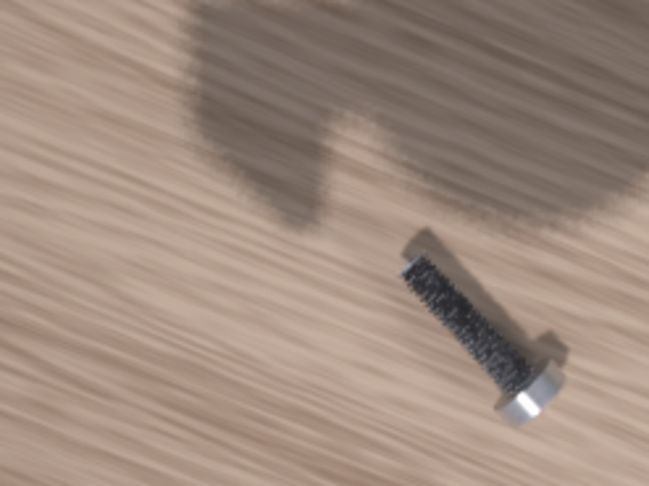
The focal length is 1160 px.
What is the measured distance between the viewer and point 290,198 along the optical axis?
0.235 m

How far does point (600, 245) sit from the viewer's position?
0.226 m

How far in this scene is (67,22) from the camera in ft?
0.779

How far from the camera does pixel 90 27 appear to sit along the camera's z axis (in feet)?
0.777

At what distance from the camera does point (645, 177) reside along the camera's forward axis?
0.223 m

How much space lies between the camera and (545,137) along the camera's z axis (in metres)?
0.226

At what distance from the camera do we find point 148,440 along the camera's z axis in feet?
0.804
